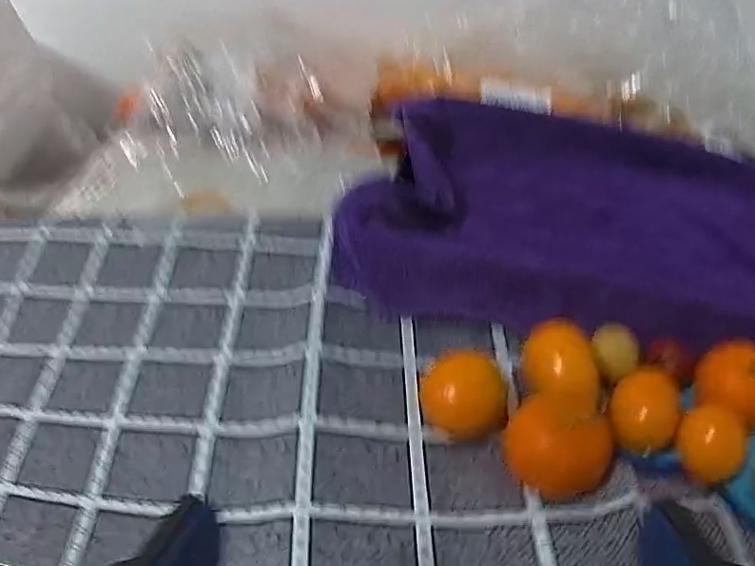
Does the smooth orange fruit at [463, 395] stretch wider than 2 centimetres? yes
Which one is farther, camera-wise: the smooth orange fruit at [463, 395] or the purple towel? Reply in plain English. The purple towel is more distant.
